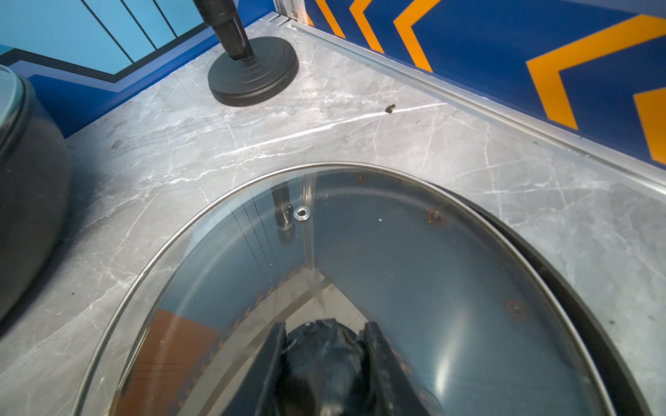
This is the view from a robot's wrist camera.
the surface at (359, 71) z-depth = 27 centimeters
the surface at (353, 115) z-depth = 24 centimeters
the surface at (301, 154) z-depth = 22 centimeters
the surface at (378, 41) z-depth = 35 centimeters
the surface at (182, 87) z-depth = 32 centimeters
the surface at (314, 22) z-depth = 43 centimeters
